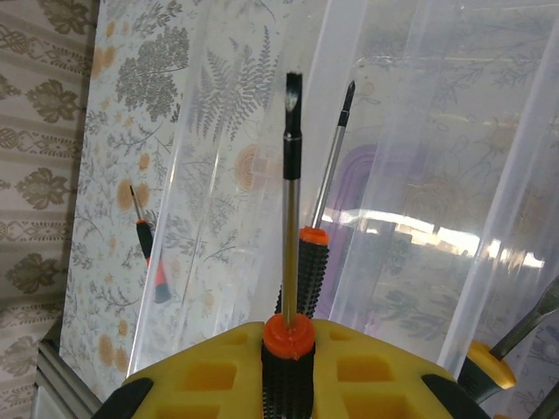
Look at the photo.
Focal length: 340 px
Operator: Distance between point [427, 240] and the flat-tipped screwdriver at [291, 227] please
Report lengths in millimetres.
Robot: 158
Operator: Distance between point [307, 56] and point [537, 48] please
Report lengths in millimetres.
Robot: 148
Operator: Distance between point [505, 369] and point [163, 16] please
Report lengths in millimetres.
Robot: 444
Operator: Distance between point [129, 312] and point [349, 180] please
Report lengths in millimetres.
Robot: 317
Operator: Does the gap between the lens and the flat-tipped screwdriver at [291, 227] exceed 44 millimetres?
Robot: yes
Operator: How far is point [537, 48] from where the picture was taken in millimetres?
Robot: 174
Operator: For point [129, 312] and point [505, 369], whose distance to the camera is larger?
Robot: point [129, 312]
